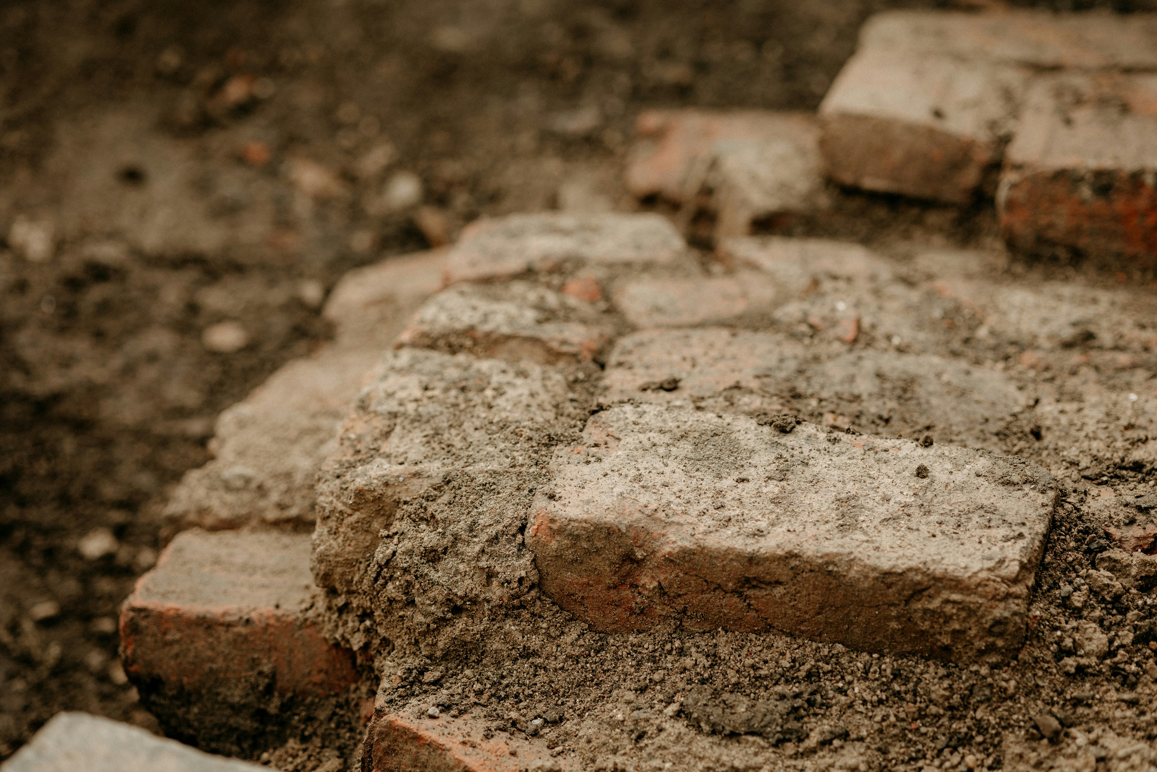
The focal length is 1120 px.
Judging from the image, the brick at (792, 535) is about 23.0 cm long.
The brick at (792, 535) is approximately 9.3 cm in width.
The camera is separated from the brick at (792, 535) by 49.5 cm.
